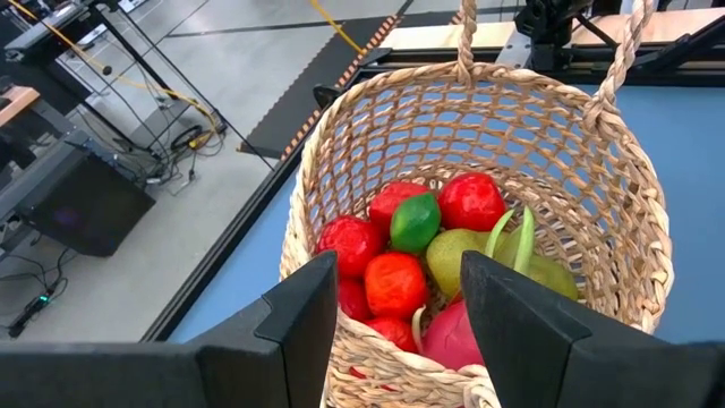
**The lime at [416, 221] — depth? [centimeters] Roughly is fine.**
~38 cm

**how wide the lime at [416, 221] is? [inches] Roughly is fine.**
~2 in

